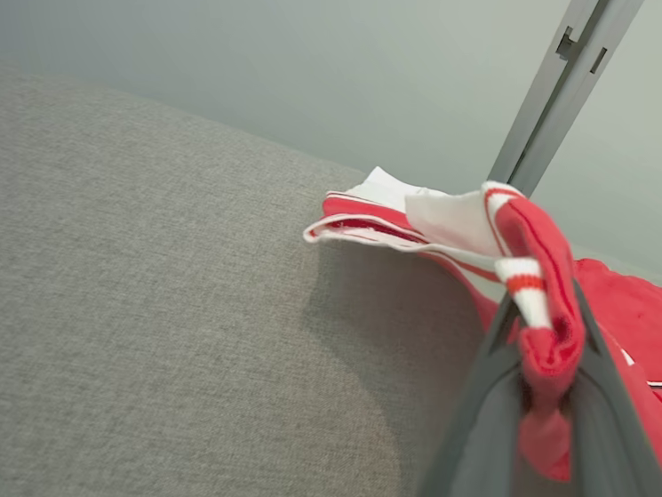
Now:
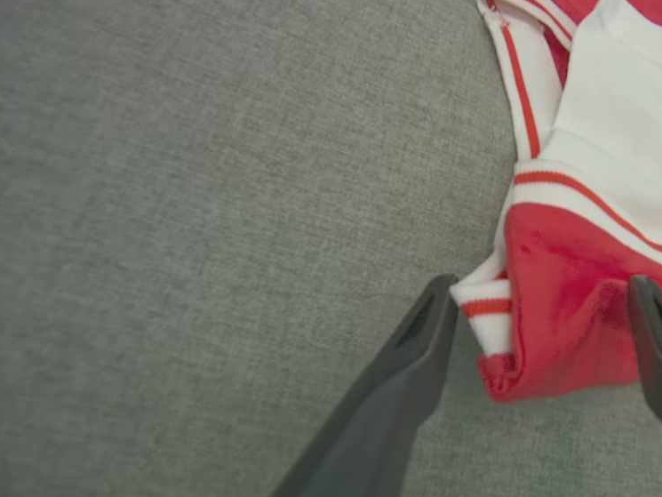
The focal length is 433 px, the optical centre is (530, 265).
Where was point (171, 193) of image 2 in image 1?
out of view
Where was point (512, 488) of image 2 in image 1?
out of view
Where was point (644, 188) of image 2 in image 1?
out of view
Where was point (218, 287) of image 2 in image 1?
out of view
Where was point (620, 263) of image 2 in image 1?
out of view
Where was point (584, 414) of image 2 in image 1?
out of view
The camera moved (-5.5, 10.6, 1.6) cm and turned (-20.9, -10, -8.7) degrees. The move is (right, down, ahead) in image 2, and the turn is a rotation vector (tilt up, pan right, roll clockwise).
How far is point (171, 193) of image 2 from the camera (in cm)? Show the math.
In image 1: out of view, so can't triangulate
Estimated depth ≈ 10.4 cm
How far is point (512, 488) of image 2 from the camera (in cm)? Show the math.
In image 1: out of view, so can't triangulate
Estimated depth ≈ 11.6 cm
